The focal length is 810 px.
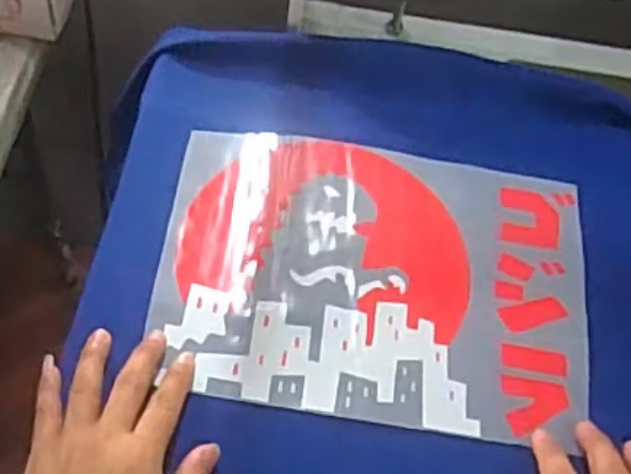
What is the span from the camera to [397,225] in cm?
61.1

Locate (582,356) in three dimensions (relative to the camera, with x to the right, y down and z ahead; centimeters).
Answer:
(18.0, 8.2, 57.2)

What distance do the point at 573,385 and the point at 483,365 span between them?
0.061 m

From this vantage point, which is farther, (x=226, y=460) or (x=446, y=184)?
(x=446, y=184)

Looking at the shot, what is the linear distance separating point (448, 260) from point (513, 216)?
6.7 centimetres

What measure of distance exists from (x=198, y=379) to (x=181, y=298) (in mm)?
63

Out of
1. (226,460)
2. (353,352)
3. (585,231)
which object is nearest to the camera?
(226,460)

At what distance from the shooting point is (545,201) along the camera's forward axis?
0.640m

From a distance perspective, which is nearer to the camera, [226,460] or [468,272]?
[226,460]

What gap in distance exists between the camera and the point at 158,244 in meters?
0.584

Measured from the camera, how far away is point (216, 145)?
63.1cm

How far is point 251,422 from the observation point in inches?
20.40

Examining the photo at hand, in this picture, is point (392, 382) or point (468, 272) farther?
point (468, 272)

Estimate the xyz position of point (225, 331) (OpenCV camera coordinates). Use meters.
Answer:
(-0.063, 0.066, 0.552)

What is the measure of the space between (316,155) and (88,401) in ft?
0.848

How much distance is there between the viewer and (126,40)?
90.7 cm

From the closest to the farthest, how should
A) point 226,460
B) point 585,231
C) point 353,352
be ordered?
point 226,460 < point 353,352 < point 585,231

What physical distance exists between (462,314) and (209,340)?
0.180 meters

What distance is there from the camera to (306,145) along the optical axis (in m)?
0.632

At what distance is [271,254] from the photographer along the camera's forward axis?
584mm

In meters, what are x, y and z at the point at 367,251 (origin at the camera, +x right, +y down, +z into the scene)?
(0.037, 0.011, 0.598)

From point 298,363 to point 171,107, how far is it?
0.249 meters

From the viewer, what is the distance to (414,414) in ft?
1.750
